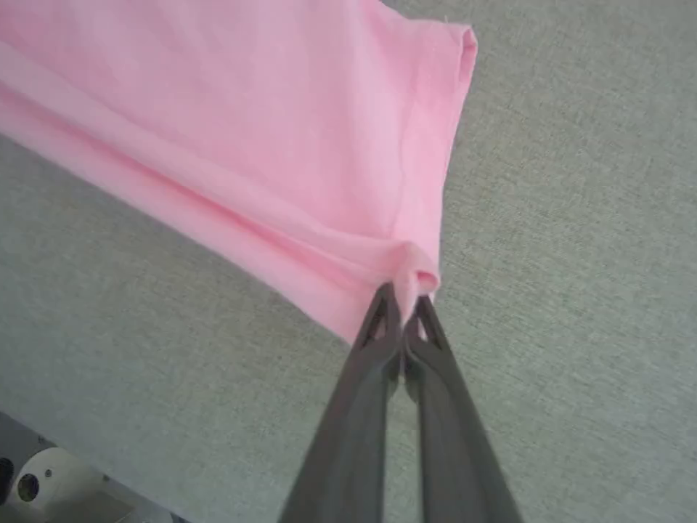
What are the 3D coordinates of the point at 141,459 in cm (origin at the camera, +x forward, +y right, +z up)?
(15.0, -8.3, -8.0)

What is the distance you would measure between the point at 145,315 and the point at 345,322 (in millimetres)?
86

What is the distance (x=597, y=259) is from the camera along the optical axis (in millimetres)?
132

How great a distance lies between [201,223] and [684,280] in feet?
0.631

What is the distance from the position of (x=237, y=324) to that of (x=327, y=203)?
6.0cm

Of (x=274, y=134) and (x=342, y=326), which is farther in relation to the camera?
(x=274, y=134)

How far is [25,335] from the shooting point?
0.528ft

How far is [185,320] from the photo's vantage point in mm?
151

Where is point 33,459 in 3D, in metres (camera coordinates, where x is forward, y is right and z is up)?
(0.159, -0.134, -0.084)

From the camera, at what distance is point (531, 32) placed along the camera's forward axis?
14.8 cm

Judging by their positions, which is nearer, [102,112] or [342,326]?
[342,326]

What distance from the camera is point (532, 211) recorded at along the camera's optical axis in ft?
0.449

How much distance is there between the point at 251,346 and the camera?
0.147 m

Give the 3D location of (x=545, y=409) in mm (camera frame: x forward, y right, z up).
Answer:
(130, 76, -57)

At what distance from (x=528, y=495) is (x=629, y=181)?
131 millimetres

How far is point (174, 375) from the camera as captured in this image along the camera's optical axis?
151 millimetres

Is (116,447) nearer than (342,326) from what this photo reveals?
No

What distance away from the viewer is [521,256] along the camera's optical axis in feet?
0.445

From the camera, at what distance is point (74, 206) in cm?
16.1

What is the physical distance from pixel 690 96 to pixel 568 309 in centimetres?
11.2

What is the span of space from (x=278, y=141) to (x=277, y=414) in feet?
0.354
